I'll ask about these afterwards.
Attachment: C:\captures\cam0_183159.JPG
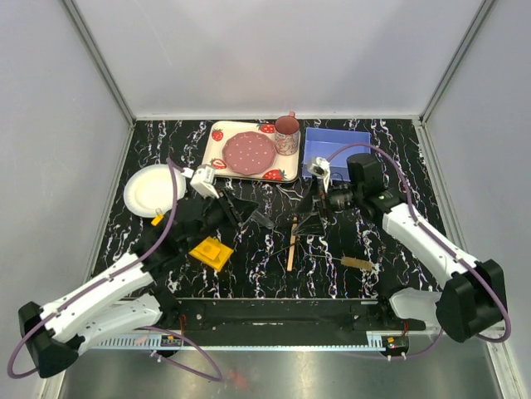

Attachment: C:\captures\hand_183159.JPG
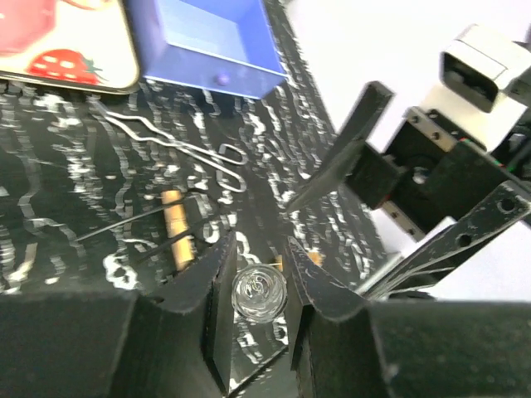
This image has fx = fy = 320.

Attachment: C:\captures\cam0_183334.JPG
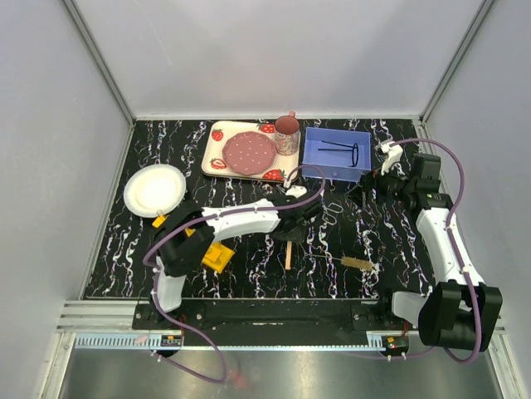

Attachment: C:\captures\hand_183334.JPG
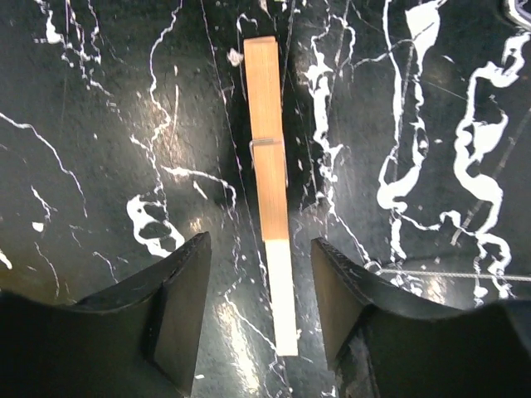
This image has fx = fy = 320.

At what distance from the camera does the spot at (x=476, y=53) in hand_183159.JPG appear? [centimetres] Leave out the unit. 18.7
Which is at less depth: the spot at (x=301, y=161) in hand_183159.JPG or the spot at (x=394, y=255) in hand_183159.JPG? spot at (x=301, y=161) in hand_183159.JPG
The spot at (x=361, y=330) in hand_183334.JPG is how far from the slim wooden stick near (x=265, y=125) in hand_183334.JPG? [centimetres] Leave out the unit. 8.8
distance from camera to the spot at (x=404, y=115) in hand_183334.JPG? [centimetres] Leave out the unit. 14.9
